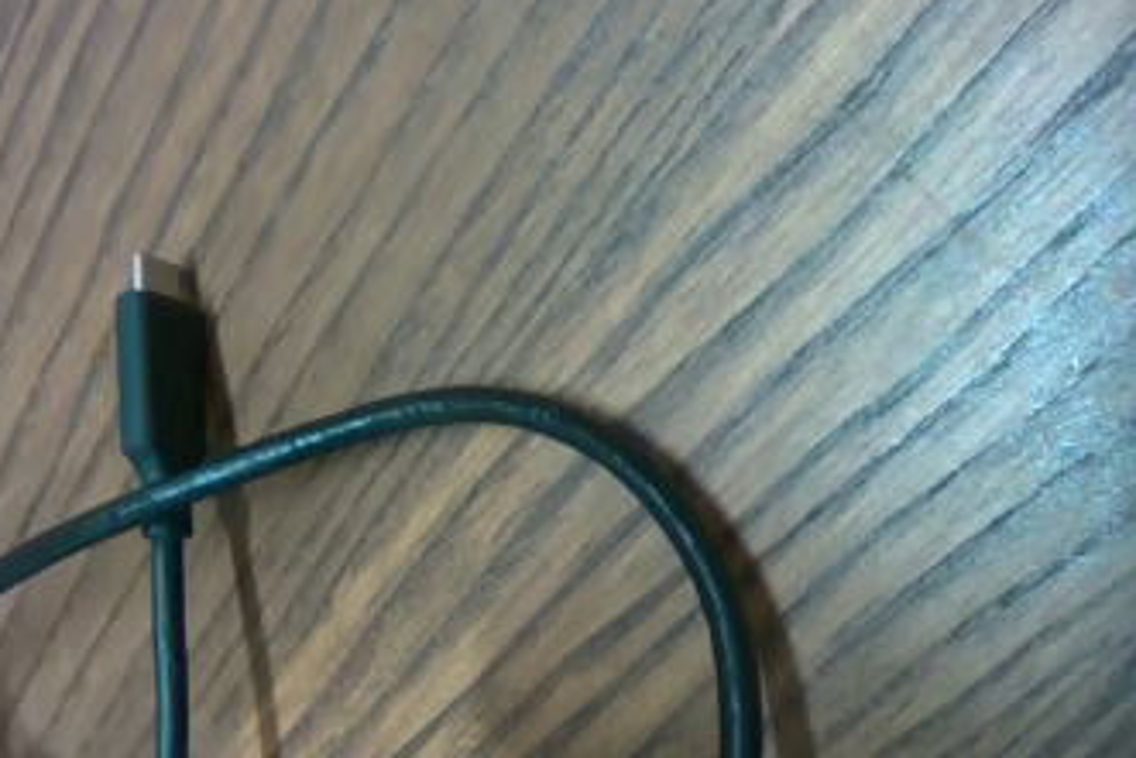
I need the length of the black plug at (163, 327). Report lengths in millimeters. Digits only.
32

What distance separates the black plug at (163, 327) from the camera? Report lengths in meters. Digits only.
0.159

